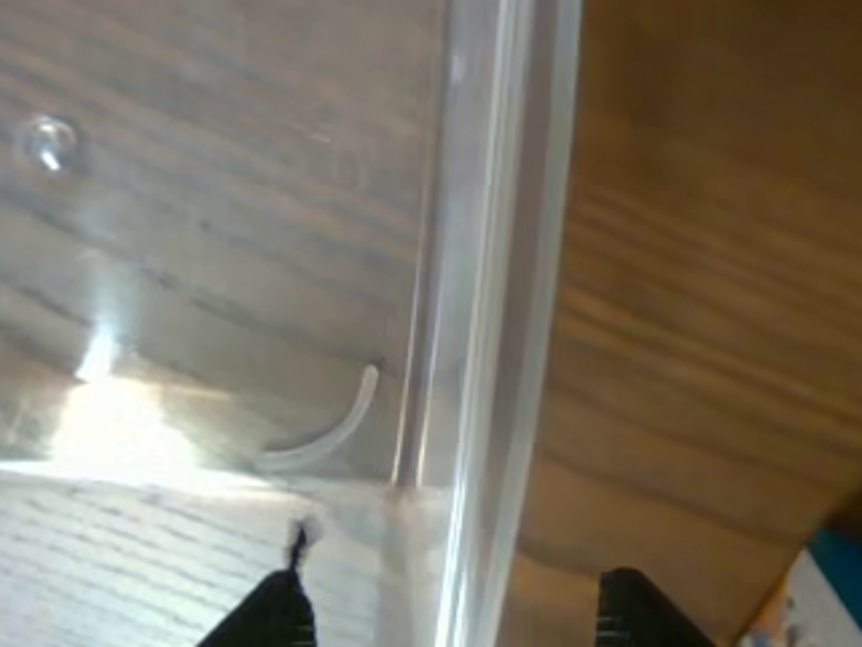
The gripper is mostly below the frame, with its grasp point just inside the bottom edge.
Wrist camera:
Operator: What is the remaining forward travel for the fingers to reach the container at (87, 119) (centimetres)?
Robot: ~12.3 centimetres
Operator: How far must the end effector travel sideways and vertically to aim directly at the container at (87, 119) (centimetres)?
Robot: left: 8.2 centimetres, up: 3.1 centimetres
